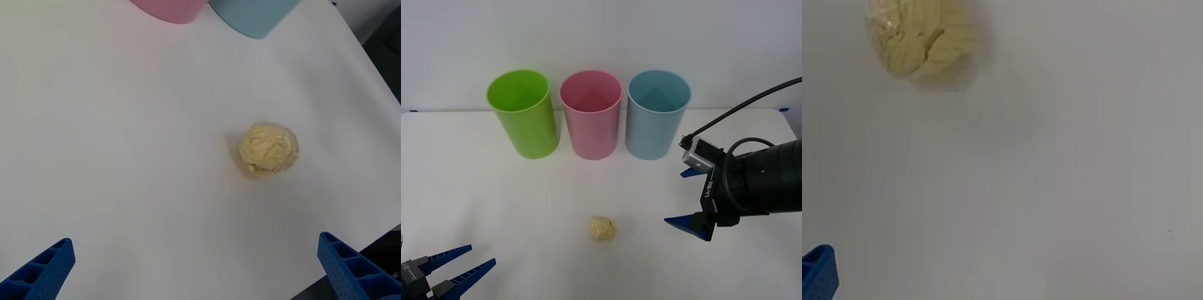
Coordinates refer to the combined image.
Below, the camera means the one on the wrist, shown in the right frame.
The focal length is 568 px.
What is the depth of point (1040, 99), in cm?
35.9
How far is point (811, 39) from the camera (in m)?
0.373
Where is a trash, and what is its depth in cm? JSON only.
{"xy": [920, 22], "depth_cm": 30.8}
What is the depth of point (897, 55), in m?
0.313
